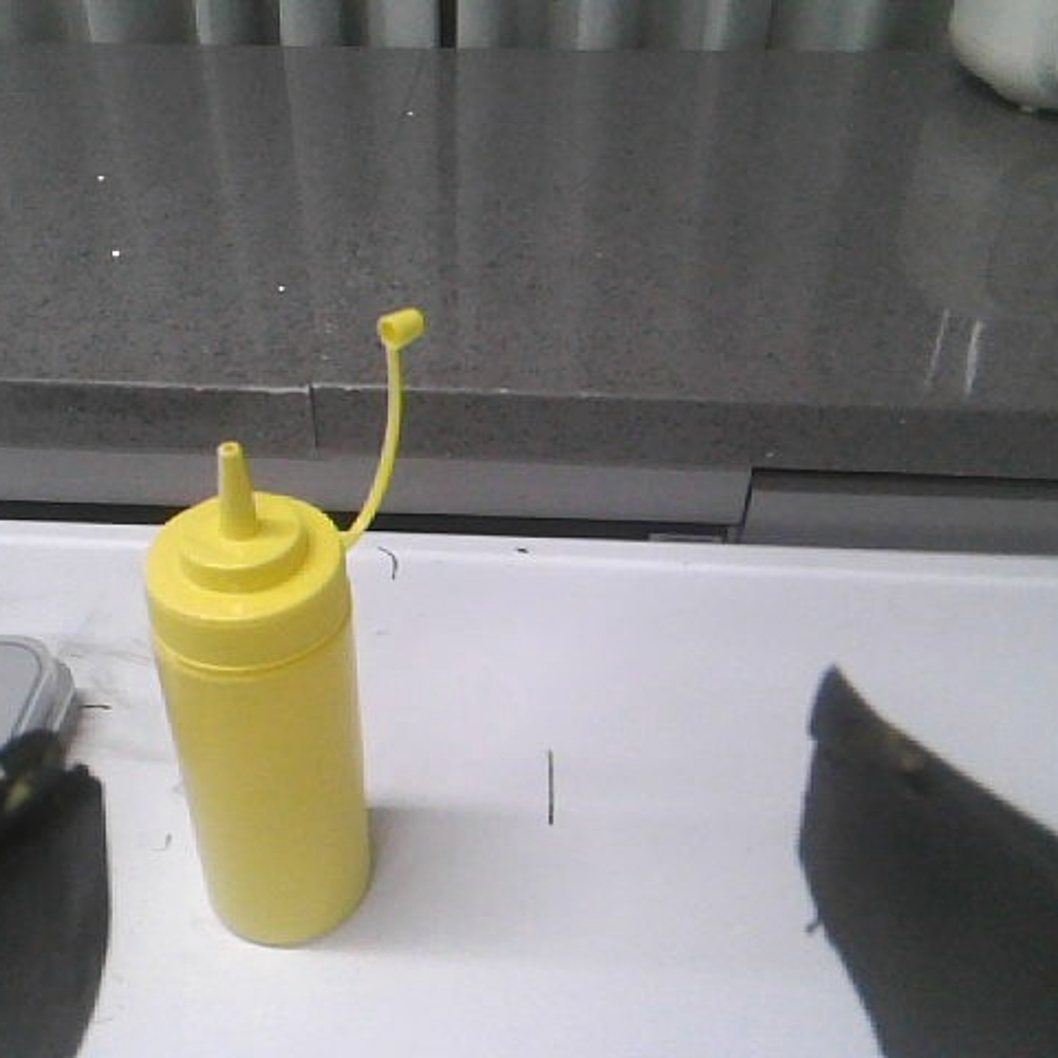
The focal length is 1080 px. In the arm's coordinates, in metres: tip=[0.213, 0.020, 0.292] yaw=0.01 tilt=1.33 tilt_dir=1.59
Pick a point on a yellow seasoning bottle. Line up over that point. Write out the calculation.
Yellow seasoning bottle: pixel (245, 567)
Going straight down, the gripper lands: below the image
Gap right in the image: about -0.058 m
Gap up in the image: about 0.164 m
Image right, in the arm's axes = (cos(yaw), sin(yaw)) = (cos(0.01), sin(0.01)) = (1.000, 0.010)
Image up, in the arm's axes = (-sin(yaw), cos(yaw)) = (-0.010, 1.000)
Move = gap right * image right + gap up * image up = -0.058 * (1.000, 0.010) + 0.164 * (-0.010, 1.000) = (-0.060, 0.163) m
Goal = tip + move = (0.213, 0.020) + (-0.060, 0.163) = (0.153, 0.183) m
Distance to move = sqrt((-0.060)^2 + 0.163^2) = 0.174 m
Lined up before moving (within 0.02 m)? 0.174 >= 0.02, so no
